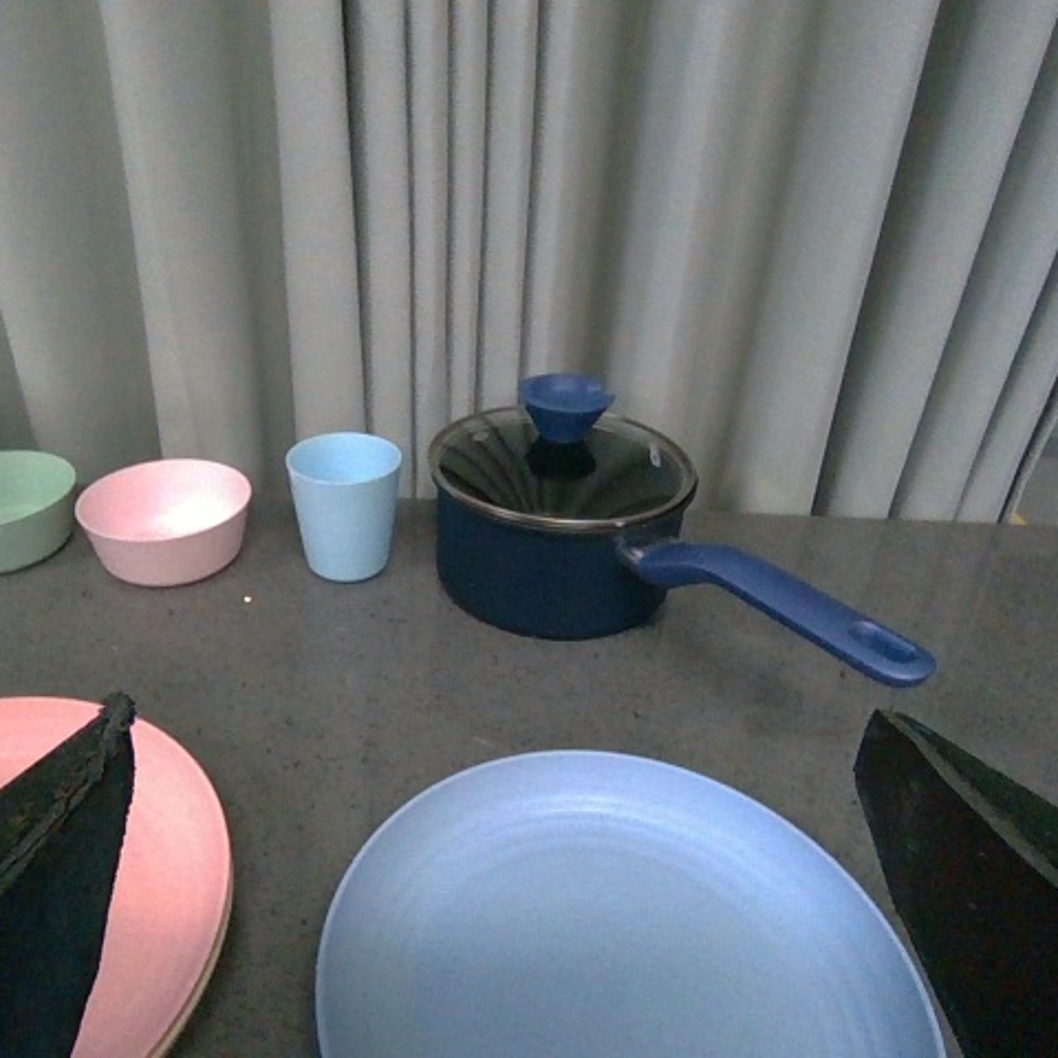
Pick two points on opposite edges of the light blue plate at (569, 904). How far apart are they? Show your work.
Actual span ≈ 22.1 cm
Opposite edges: (333, 904), (873, 904)
Span in pixels = 873 - 333 = 540 px
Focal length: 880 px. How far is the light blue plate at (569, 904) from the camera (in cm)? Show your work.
Distance from the camera = focal length · actual span / span in pixels = 880 · 22.1 / 540 = 36.0 cm
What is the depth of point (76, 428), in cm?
71.9
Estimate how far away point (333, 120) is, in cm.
56.6
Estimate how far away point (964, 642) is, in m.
0.563
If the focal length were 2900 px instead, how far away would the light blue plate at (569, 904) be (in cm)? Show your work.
Distance from the camera = focal length · actual span / span in pixels = 2900 · 22.1 / 540 = 118.7 cm
